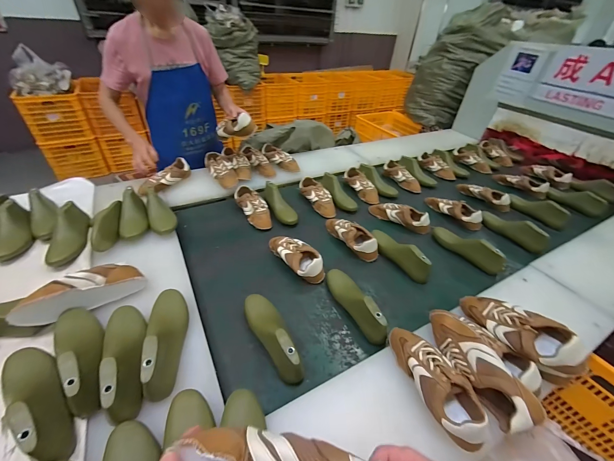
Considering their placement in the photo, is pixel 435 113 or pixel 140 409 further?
pixel 435 113

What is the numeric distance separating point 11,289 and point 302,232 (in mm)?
866

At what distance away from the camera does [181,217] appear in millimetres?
1066

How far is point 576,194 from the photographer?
4.273ft

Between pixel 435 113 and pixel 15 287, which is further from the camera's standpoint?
pixel 435 113

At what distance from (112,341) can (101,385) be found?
0.136 meters

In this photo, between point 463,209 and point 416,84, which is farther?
point 416,84

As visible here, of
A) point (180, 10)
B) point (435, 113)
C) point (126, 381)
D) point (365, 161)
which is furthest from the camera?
point (435, 113)

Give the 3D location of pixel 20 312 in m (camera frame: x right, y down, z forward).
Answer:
(-0.598, 0.171, 0.565)

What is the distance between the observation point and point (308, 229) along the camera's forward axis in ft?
3.476

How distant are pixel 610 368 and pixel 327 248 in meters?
0.867

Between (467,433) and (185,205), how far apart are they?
1075mm

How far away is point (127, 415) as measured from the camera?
0.490 m

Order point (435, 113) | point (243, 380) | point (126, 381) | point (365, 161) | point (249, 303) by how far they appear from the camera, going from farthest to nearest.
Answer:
point (435, 113) > point (365, 161) > point (249, 303) > point (243, 380) > point (126, 381)

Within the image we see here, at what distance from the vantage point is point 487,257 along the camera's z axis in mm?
921

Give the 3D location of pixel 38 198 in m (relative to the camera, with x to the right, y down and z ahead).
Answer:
(-0.898, -0.107, 0.904)

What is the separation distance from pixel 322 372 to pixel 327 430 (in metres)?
0.125

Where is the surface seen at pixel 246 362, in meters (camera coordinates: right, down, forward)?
(-0.143, 0.311, 0.638)

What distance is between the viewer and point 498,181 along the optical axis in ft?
4.726

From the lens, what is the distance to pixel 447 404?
54.6cm

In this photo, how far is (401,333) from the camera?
0.645 meters

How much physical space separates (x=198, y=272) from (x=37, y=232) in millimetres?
536

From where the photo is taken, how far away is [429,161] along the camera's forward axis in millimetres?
1509
